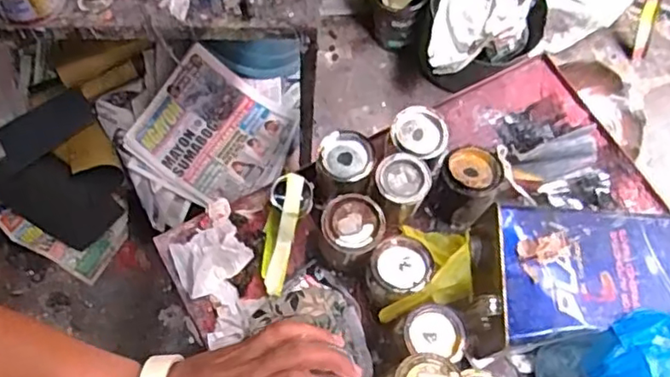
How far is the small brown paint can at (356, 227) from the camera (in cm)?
72.5
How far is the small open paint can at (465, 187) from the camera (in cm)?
75.1
